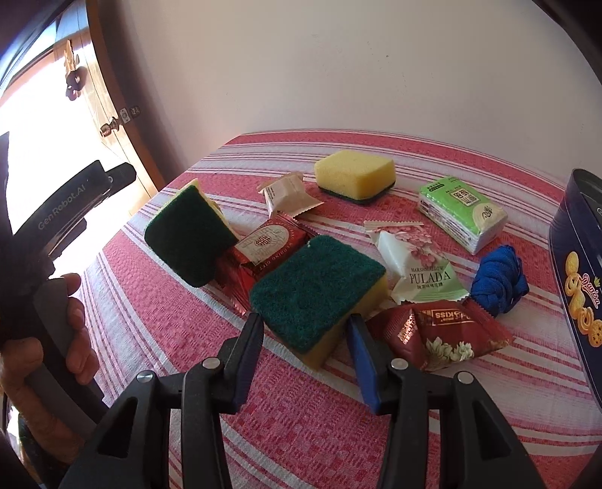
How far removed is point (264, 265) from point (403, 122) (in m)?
0.338

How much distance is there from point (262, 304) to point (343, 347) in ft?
0.168

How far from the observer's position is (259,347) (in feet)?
0.346

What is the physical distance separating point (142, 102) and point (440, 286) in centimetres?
101.2

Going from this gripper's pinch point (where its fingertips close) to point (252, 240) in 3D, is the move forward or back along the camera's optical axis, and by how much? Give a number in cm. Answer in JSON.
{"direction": "forward", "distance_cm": 2.7}

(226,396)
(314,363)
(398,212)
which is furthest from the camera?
(398,212)

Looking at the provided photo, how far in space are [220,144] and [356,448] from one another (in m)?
0.693

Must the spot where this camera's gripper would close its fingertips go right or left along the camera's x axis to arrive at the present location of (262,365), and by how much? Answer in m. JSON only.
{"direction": "left", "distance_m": 0.025}

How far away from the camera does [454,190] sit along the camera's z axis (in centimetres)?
15.3

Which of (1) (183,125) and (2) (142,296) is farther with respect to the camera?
(1) (183,125)

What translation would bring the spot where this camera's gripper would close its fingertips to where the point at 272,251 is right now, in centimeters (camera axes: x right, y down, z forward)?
(-2.1, -4.1, 1.9)

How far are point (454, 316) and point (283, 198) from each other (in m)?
0.165

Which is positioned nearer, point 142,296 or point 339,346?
point 339,346

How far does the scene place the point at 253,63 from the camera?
0.334 meters

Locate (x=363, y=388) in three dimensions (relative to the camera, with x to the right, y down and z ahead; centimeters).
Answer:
(2.4, 5.1, 7.9)

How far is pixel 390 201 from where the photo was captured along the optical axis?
197 millimetres

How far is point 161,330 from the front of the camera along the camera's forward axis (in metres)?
0.154

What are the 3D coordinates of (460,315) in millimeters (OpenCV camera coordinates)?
(78, 28, 93)

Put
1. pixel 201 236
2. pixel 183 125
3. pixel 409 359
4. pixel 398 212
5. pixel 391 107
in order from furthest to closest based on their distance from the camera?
pixel 183 125, pixel 391 107, pixel 398 212, pixel 201 236, pixel 409 359

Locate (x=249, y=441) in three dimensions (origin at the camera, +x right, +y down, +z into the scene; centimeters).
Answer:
(-2.8, 9.7, 9.3)

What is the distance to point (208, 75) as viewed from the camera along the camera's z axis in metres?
0.394

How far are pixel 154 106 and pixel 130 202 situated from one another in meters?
0.615

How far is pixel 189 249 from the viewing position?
147 mm

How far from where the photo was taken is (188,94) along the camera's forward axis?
1.526 ft

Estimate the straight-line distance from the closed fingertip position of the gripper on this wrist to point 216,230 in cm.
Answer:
8.6

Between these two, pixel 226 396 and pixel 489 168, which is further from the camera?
pixel 489 168

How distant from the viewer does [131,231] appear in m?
0.294
